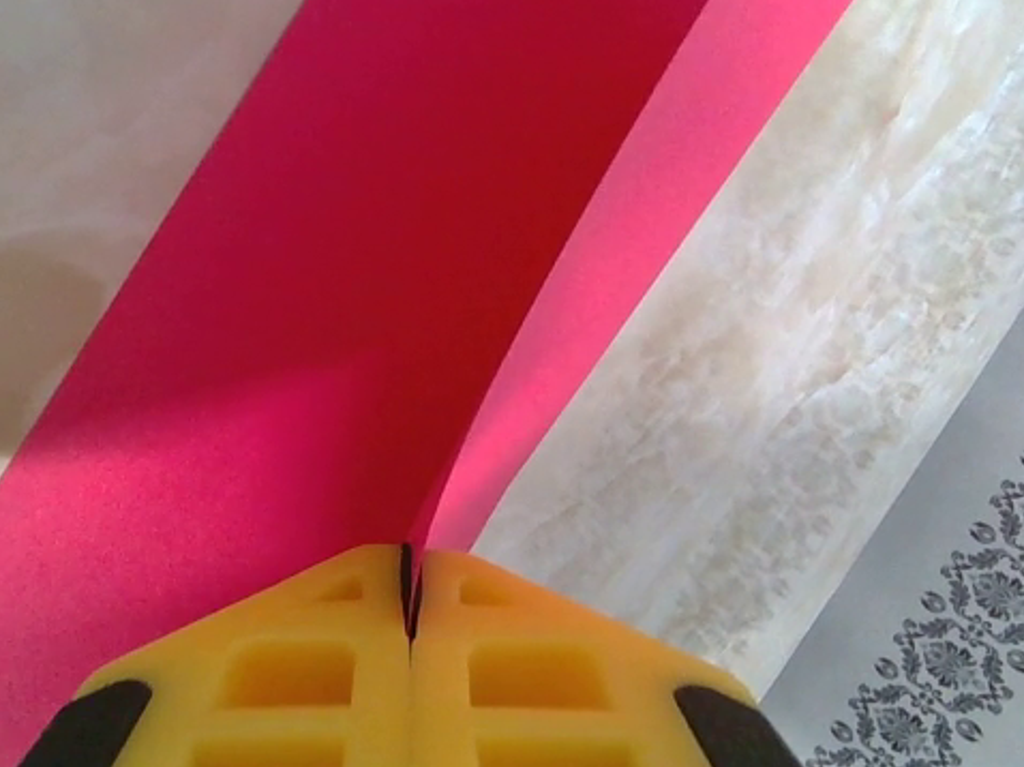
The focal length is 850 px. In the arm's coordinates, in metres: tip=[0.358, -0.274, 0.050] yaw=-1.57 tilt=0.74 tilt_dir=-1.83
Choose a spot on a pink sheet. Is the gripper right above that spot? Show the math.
Pink sheet: at (442, 198)
Going straight down, the gripper lands at: (251, 431)
Gap right in the image ≈ 0.034 m
Gap up in the image ≈ 0.024 m
Image right, in the arm's axes = (cos(yaw), sin(yaw)) = (cos(-1.57), sin(-1.57)) = (0.001, -1.000)
Image up, in the arm's axes = (-sin(yaw), cos(yaw)) = (1.000, 0.001)
Move = gap right · image right + gap up · image up = 0.034 · (0.001, -1.000) + 0.024 · (1.000, 0.001) = (0.024, -0.034) m
Goal = tip + move = (0.358, -0.274) + (0.024, -0.034) = (0.382, -0.308) m
Length of the move = √(0.024² + (-0.034)²) = 0.042 m
Lined up (within 0.02 m)? 0.042 ≥ 0.02, so no
